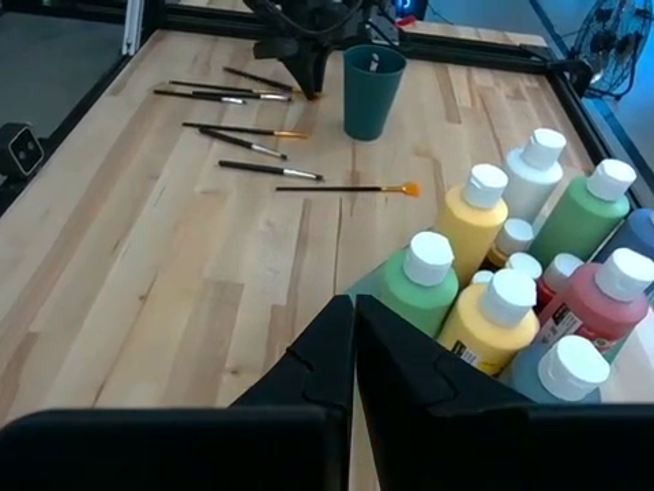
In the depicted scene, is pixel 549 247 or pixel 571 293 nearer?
pixel 571 293

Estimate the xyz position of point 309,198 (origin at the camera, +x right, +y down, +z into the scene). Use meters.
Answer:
(-0.020, -0.056, 0.529)

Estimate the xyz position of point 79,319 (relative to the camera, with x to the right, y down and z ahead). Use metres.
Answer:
(-0.222, 0.067, 0.392)

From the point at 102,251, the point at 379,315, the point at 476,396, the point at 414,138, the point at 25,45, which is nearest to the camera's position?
the point at 476,396

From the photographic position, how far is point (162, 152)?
0.56 metres

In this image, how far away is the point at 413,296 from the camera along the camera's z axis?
0.897ft

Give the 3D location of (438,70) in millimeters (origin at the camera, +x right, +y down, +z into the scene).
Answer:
(198, -312, 784)

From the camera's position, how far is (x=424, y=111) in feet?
2.25

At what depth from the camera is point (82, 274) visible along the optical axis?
0.42 meters

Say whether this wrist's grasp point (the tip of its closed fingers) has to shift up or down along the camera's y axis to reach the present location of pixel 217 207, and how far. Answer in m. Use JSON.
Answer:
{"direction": "up", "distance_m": 0.061}

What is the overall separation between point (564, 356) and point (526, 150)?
0.680ft

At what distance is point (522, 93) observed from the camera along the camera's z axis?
75.8cm

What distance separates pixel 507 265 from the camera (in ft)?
1.18

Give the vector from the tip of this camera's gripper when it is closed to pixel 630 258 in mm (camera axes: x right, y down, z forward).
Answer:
(171, -10, 152)

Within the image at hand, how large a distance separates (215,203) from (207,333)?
170 millimetres

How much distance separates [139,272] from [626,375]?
1.553 ft

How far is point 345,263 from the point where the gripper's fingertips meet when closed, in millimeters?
358

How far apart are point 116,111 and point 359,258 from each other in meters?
0.41

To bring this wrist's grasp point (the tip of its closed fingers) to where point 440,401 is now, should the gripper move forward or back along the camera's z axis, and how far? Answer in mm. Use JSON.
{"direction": "back", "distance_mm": 49}

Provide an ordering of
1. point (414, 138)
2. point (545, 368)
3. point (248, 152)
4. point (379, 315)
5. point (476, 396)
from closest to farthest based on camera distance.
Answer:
point (476, 396) < point (379, 315) < point (545, 368) < point (248, 152) < point (414, 138)

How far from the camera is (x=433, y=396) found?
0.201ft

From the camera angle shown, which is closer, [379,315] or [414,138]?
[379,315]

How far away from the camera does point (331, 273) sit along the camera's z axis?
0.46 meters

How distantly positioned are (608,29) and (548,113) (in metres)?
2.21

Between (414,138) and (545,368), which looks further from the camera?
(414,138)

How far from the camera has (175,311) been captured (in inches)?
16.06

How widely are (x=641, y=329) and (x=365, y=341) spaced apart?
0.48 meters
